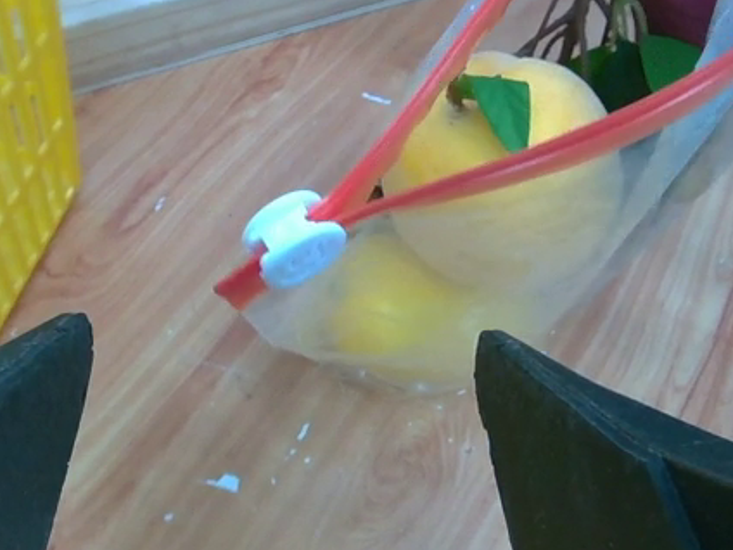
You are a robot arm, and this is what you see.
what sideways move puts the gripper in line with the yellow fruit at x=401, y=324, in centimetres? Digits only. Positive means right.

4.2

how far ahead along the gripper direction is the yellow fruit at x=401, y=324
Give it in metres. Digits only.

0.056

